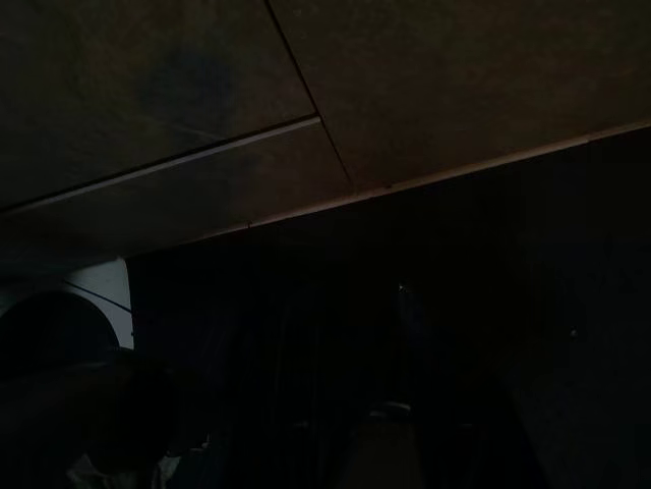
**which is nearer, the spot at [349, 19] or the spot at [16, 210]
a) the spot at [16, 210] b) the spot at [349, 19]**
b) the spot at [349, 19]

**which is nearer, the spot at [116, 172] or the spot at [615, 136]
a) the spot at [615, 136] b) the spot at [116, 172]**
b) the spot at [116, 172]

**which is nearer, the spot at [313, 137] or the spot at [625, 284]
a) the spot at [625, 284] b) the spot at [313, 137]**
b) the spot at [313, 137]

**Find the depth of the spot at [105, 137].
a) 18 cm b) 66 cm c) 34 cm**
c) 34 cm

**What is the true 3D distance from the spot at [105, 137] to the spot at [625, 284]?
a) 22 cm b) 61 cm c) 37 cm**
b) 61 cm

